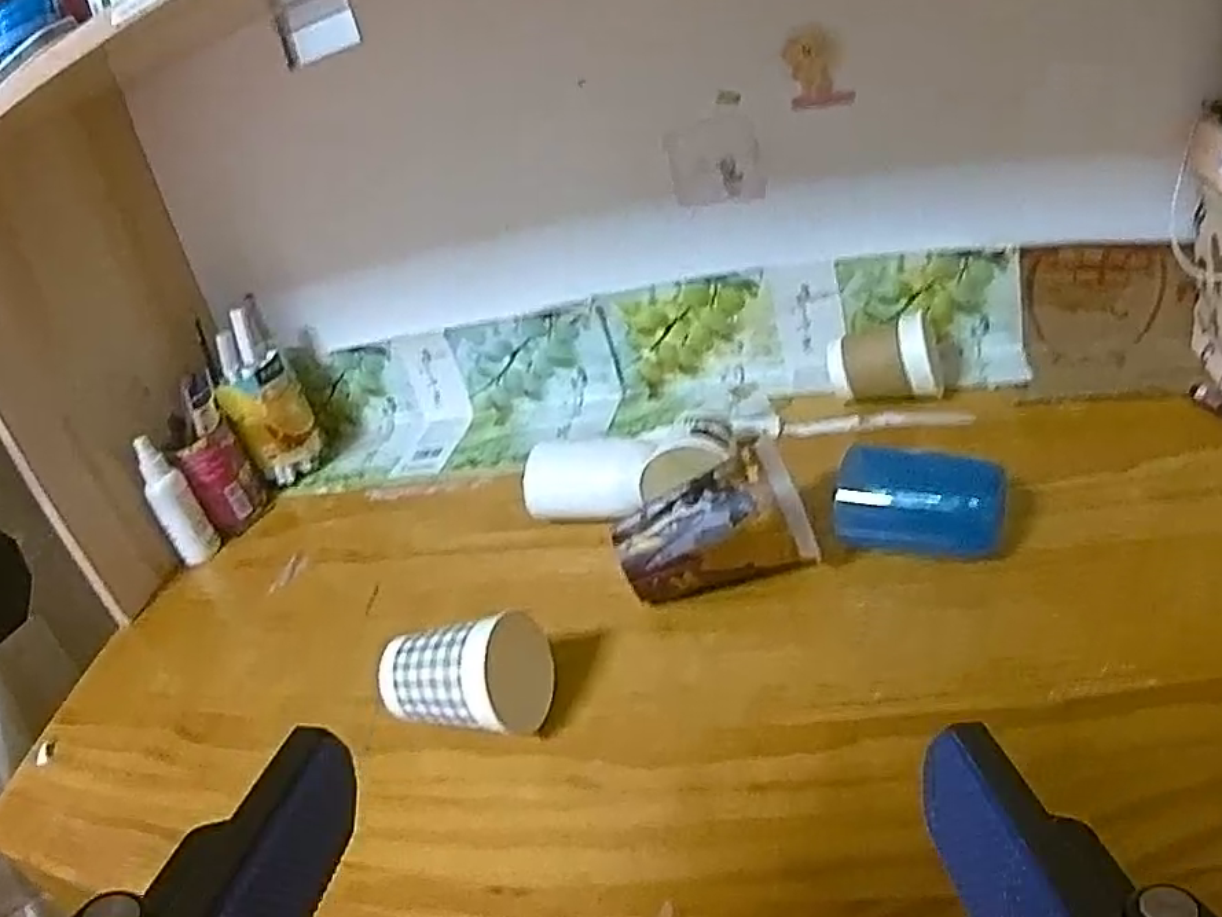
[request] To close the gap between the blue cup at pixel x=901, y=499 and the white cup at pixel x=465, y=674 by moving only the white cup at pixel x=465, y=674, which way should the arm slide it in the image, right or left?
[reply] right
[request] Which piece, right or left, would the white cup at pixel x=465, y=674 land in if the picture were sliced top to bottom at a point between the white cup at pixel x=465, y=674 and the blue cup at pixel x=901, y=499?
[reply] left
